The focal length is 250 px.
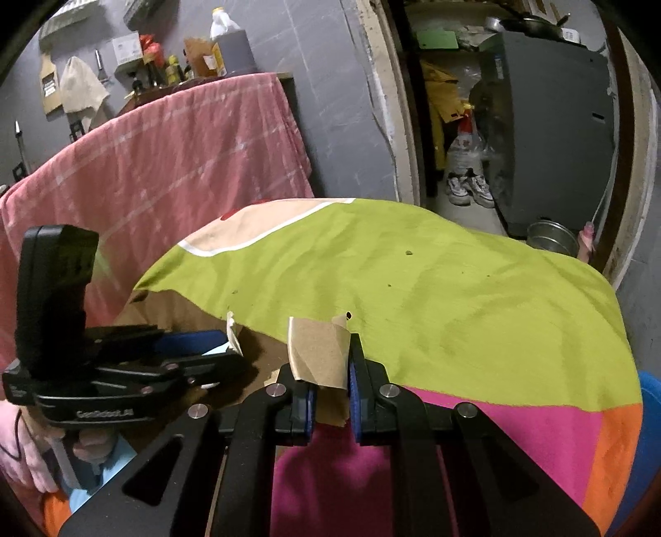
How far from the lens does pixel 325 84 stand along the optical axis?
47.5cm

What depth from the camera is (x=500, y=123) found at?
0.71 metres

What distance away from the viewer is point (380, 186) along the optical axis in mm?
618

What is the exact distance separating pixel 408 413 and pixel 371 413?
0.01 metres

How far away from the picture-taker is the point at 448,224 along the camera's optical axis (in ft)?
0.71

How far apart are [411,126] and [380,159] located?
0.12 m

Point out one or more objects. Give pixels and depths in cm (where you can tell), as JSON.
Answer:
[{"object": "grey cabinet", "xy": [558, 124]}, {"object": "pink blanket", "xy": [165, 165], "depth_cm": 28.7}, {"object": "metal pot", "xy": [552, 240]}]

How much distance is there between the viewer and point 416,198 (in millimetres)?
624

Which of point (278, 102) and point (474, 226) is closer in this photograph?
point (278, 102)

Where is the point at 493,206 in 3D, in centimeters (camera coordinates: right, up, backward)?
(83.0, 34.6, -103.7)

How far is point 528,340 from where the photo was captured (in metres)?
0.10

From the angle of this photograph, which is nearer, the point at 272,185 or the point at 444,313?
the point at 444,313

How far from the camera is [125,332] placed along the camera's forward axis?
0.483ft

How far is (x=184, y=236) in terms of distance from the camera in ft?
1.12

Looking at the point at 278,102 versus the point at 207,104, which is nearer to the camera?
the point at 207,104

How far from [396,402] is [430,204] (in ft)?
4.30

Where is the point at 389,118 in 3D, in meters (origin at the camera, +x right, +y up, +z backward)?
(0.142, 0.358, -0.487)

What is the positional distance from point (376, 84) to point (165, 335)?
59.3cm
